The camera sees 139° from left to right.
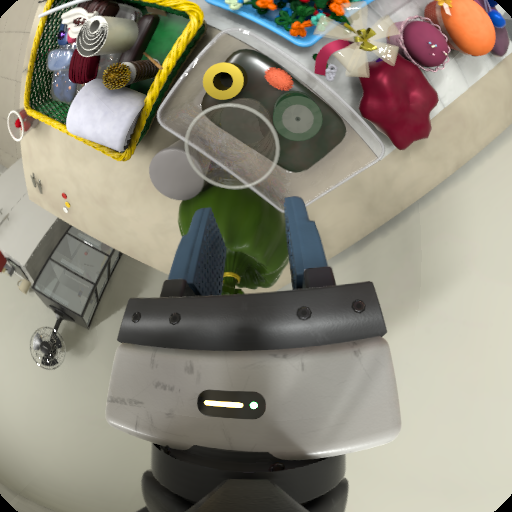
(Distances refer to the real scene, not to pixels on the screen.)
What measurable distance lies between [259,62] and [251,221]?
0.219m

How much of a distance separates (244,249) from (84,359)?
1.558 meters

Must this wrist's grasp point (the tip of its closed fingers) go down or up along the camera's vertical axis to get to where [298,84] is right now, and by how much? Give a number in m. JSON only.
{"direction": "up", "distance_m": 0.200}

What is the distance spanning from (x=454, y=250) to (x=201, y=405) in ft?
1.404

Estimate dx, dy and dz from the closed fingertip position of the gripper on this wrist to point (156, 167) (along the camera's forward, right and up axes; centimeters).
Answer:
(12.6, -13.7, 10.5)

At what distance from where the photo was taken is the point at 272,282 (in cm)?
33.9

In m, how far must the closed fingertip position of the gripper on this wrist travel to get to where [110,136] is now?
0.225

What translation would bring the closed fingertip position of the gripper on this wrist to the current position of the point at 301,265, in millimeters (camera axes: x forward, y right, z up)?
(-48, 20, -23)

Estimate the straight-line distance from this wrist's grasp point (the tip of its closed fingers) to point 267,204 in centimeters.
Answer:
20.3

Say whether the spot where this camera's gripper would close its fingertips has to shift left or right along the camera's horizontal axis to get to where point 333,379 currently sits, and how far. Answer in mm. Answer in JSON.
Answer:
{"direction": "right", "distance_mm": 23}

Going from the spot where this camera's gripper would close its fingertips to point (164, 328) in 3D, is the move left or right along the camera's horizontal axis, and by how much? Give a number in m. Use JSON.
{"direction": "left", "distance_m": 0.029}

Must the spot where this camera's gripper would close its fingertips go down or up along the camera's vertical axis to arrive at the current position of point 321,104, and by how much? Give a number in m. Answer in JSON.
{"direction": "up", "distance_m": 0.182}

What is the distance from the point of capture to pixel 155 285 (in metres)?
1.639

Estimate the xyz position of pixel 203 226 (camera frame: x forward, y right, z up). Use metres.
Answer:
(0.107, -0.027, 0.015)

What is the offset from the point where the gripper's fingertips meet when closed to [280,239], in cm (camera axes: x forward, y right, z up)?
(19.2, 4.0, 0.7)

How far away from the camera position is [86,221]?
1.533 ft

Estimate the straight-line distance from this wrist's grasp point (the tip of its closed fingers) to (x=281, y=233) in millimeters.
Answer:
198

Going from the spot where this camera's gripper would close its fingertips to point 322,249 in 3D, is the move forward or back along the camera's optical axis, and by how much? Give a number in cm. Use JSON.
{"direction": "back", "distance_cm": 4.5}

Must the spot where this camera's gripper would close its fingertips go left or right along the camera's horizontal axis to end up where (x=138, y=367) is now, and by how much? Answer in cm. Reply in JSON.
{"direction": "left", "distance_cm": 3.7}

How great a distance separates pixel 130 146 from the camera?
0.241 metres
